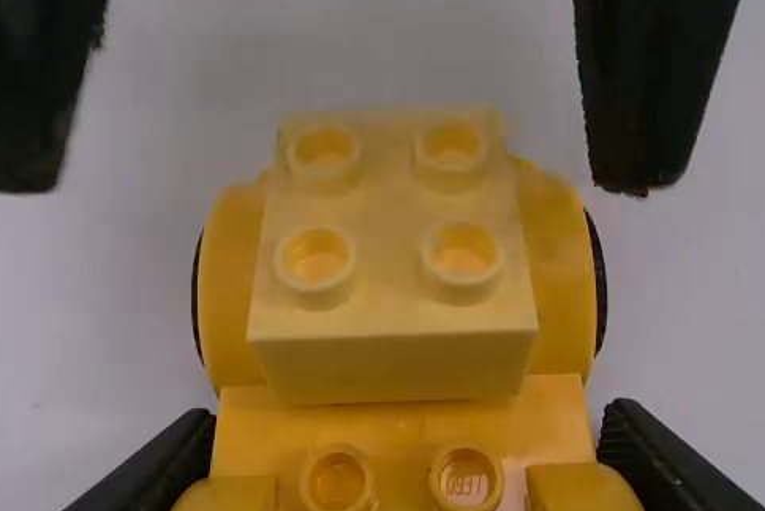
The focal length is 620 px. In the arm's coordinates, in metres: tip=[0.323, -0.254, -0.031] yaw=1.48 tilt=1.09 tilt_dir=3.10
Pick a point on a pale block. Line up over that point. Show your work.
Pale block: at (394, 363)
Spot straight below the gripper: (410, 442)
Offset right in the picture ~ 0.001 m
Offset up in the picture ~ 0.000 m
Picture right, in the arm's axes = (cos(yaw), sin(yaw)) = (cos(1.48), sin(1.48)) = (0.091, 0.996)
Picture up, in the arm's axes = (-sin(yaw), cos(yaw)) = (-0.996, 0.091)
Move = offset right * picture right + offset up * picture up = 0.001 * (0.091, 0.996) + 0.000 * (-0.996, 0.091) = (0.000, 0.001) m
Goal = tip + move = (0.323, -0.254) + (0.000, 0.001) = (0.323, -0.253) m
Distance to move = sqrt(0.000**2 + 0.001**2) = 0.001 m
Lined up before the move (within 0.02 m)? 0.001 < 0.02, so yes
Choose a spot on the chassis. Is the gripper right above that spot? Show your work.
Chassis: at (394, 427)
Spot straight below the gripper: (410, 442)
Offset right in the picture ~ 0.000 m
Offset up in the picture ~ -0.004 m
Picture right, in the arm's axes = (cos(yaw), sin(yaw)) = (cos(1.48), sin(1.48)) = (0.091, 0.996)
Picture up, in the arm's axes = (-sin(yaw), cos(yaw)) = (-0.996, 0.091)
Move = offset right * picture right + offset up * picture up = 0.000 * (0.091, 0.996) + (-0.004) * (-0.996, 0.091) = (0.004, 0.000) m
Goal = tip + move = (0.323, -0.254) + (0.004, 0.000) = (0.327, -0.254) m
Distance to move = sqrt(0.004**2 + 0.000**2) = 0.004 m
Lined up (within 0.02 m)? 0.004 < 0.02, so yes
